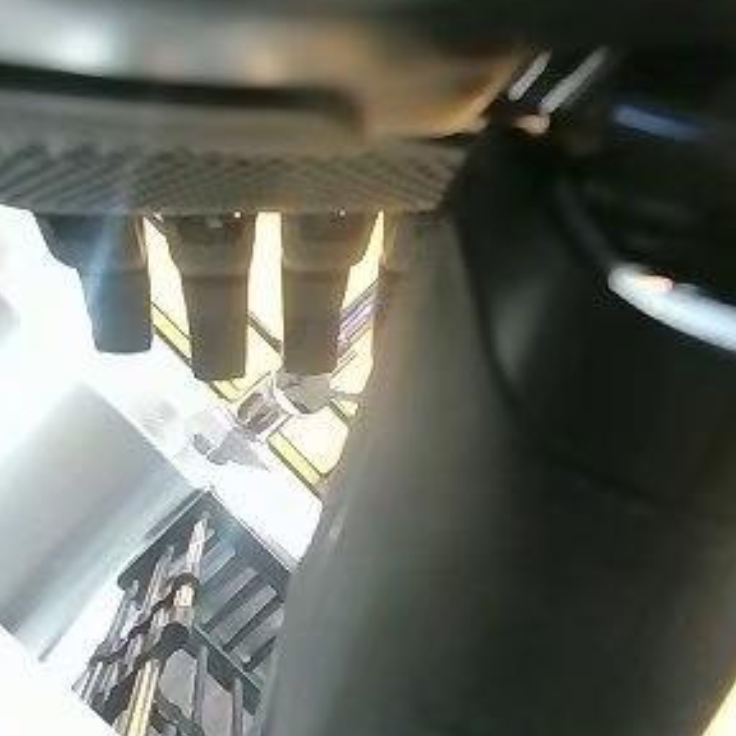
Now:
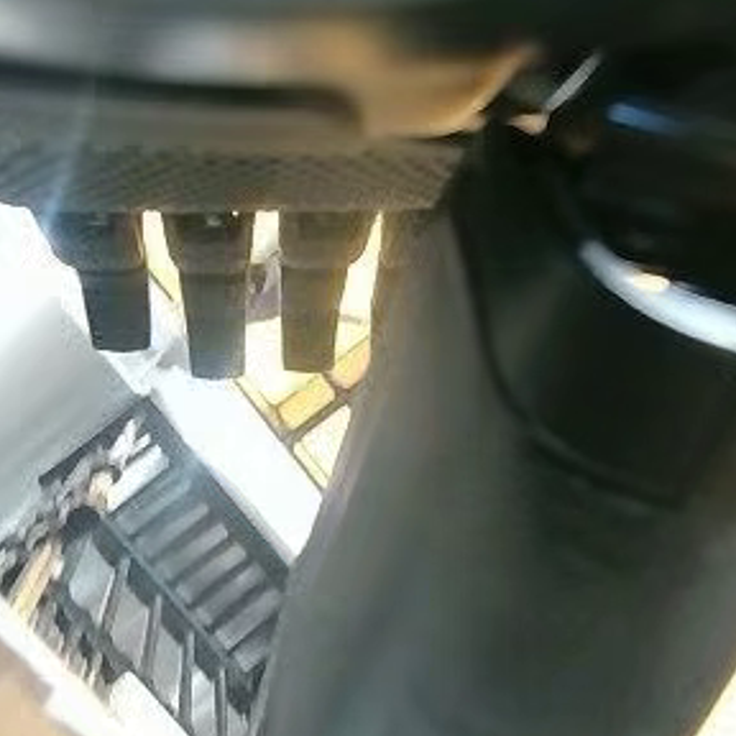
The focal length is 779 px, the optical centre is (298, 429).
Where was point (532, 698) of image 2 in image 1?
on the gripper
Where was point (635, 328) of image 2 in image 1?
on the gripper
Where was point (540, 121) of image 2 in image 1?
on the gripper
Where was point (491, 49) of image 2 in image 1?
on the gripper
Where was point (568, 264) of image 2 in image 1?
on the gripper
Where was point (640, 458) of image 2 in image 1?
on the gripper
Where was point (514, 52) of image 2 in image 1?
on the gripper
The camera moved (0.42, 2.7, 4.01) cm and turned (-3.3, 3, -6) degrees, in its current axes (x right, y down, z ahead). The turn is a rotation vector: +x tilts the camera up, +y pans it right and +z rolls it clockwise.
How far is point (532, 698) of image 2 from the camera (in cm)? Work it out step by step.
Match in image 1: it moves with the camera, so can't triangulate
Estimated depth ≈ 6.3 cm
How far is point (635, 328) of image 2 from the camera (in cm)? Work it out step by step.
Match in image 1: it moves with the camera, so can't triangulate
Estimated depth ≈ 4.7 cm
